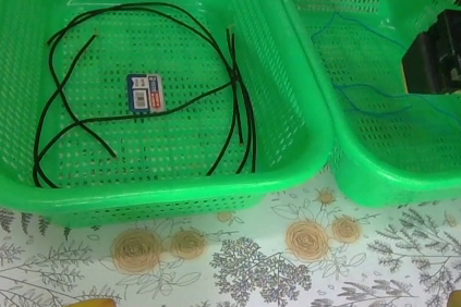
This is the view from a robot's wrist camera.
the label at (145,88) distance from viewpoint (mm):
442
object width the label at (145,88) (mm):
35
